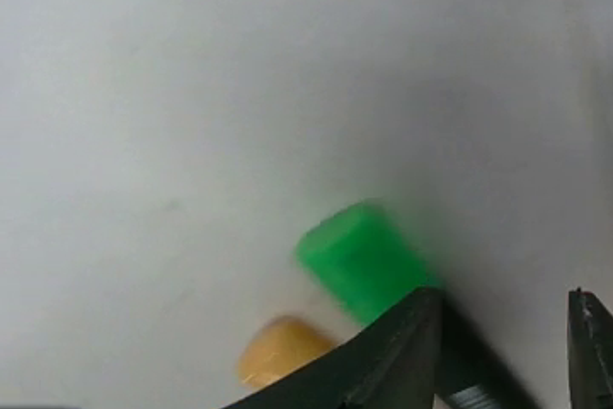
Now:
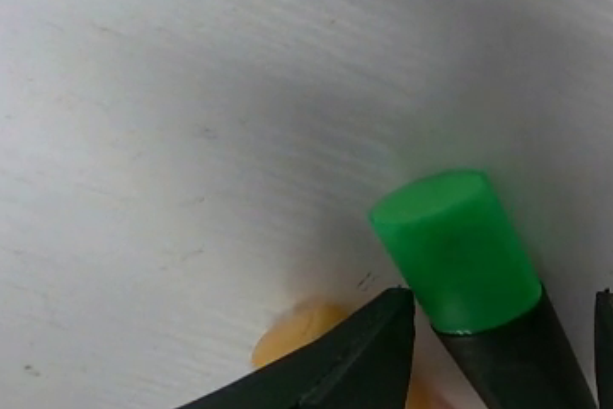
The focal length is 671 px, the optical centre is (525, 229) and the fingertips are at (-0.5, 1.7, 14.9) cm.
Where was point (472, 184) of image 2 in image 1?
[368, 214]
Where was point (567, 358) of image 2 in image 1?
[472, 339]
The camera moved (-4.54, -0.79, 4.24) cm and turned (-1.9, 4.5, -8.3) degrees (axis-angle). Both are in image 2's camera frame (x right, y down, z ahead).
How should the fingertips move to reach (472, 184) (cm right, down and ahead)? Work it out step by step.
Match in image 1: (368, 214)
Lens distortion: small
Without the rotation = (368, 214) rotated by (1.9, -4.5, 8.3) degrees = (317, 164)
Shift in x = 317 - 472 = -155 px
Pixels from centre = 317 - 525 = -208 px
Depth = (focal length * move right - pixels from centre * move ahead) / shift = (671 * (-4.54) - (-208) * 4.24) / (-155) = (-3046.34 - (-881.92)) / (-155) = -2164.42 / (-155) = 14.0 cm
Right of the camera = (x - centre x) * depth / focal length = (472 - 525) * 14.0 / 671 = -1.1 cm
Down from the camera = (y - centre y) * depth / focal length = (184 - 229) * 14.0 / 671 = -0.9 cm
From the fingertips = (right, down, depth) - fingertips = (-1.1, -0.9, 14.0) - (-0.5, 1.7, 14.9) = (-0.6, -2.6, -0.9) cm
Would closing now pinch that exact spot? no
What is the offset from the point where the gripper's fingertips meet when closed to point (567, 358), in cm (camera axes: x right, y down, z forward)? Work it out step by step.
Match in image 1: (472, 339)
Lens distortion: small
Without the rotation = (472, 339) rotated by (1.9, -4.5, 8.3) degrees = (405, 305)
Shift in x = 405 - 567 = -162 px
Pixels from centre = 405 - 525 = -120 px
Depth = (focal length * move right - pixels from centre * move ahead) / shift = (671 * (-4.54) - (-120) * 4.24) / (-162) = (-3046.34 - (-508.8)) / (-162) = -2537.54 / (-162) = 15.7 cm
Right of the camera = (x - centre x) * depth / focal length = (567 - 525) * 15.7 / 671 = 1.0 cm
Down from the camera = (y - centre y) * depth / focal length = (358 - 229) * 15.7 / 671 = 3.0 cm
From the fingertips = (right, down, depth) - fingertips = (1.0, 3.0, 15.7) - (-0.5, 1.7, 14.9) = (1.5, 1.3, 0.8) cm
Would closing now pinch that exact spot? maybe
